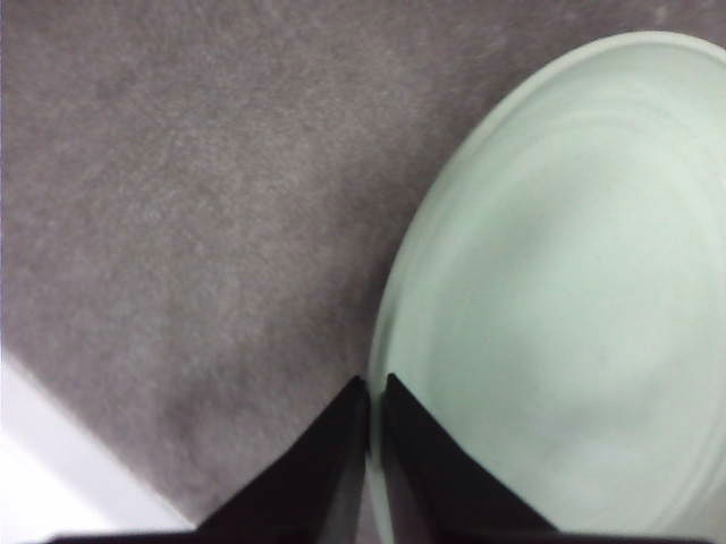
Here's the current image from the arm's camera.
The 3D distance between the surface at (277, 482) and the surface at (64, 19) comes to 6.8 in.
In terms of distance to the camera, between the surface at (548, 299) and the surface at (277, 482) the larger belongs to the surface at (548, 299).
The estimated depth of the surface at (708, 448) from the camera is 7.4 in.
Depth-wise, of the surface at (314, 475) and the surface at (64, 19), the nearer is the surface at (314, 475).
